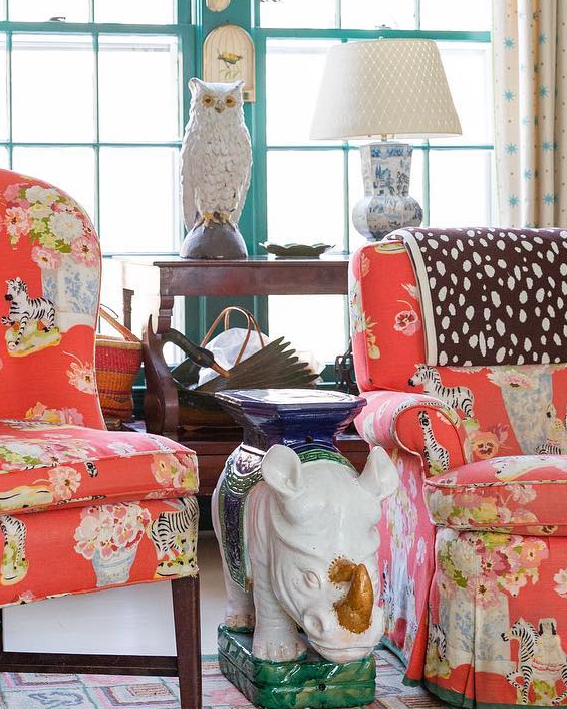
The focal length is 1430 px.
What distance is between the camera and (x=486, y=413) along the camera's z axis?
10.7ft

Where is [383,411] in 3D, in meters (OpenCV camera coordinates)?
(0.21, 0.12, 2.95)

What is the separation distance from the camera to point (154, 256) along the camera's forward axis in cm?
478

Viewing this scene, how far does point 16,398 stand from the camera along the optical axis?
2.84 meters

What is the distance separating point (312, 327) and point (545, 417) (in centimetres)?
169

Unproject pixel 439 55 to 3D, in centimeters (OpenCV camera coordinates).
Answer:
(45, -86, 409)

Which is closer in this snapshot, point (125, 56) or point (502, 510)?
point (502, 510)

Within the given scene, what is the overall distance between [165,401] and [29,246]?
1127 millimetres

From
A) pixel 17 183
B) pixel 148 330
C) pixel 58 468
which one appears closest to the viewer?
pixel 58 468

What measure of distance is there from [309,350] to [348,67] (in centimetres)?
101

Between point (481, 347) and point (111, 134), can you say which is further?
point (111, 134)

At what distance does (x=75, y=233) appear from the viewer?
9.55ft

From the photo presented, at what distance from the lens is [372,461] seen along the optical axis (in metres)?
2.75

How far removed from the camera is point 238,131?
4.10m

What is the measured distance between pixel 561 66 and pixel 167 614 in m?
2.26

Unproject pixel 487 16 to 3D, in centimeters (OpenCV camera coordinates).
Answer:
(71, -118, 496)

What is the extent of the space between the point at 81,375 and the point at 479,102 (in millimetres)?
2532

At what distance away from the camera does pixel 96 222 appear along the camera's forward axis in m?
4.69

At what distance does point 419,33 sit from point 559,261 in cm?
176

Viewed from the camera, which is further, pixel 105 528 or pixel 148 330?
pixel 148 330

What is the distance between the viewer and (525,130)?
182 inches

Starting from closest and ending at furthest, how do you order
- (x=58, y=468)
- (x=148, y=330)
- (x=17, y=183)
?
(x=58, y=468), (x=17, y=183), (x=148, y=330)

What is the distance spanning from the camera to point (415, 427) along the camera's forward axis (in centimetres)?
282
